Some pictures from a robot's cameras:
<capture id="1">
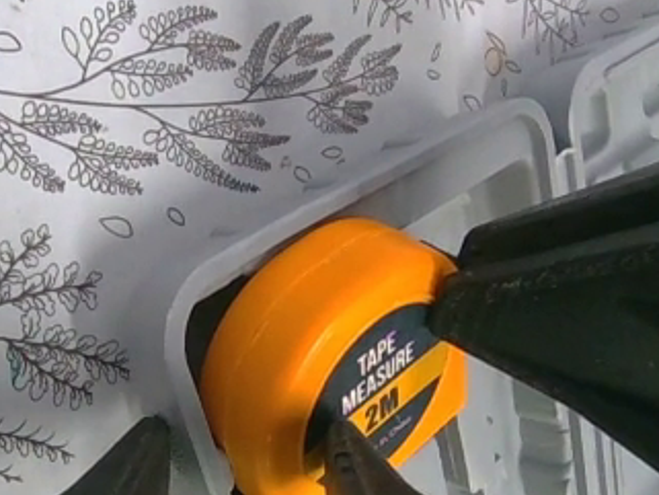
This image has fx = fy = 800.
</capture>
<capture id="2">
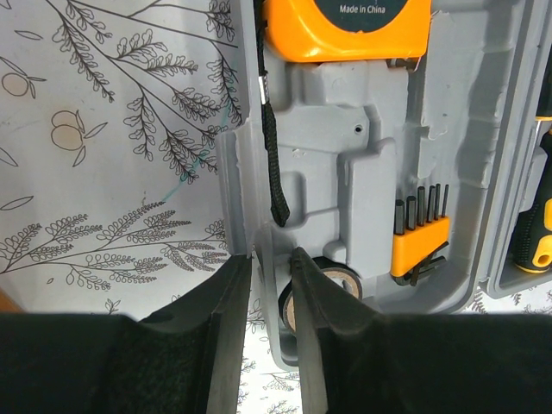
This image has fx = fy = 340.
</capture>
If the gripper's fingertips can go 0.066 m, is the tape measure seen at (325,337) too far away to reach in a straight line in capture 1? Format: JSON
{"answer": false}
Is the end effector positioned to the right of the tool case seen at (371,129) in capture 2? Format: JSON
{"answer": false}
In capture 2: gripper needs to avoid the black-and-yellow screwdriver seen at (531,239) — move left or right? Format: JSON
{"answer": "left"}
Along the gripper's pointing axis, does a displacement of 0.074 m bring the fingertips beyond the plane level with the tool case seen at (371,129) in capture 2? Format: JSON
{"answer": true}
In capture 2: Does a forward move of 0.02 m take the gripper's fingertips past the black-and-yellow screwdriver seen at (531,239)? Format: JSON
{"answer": false}
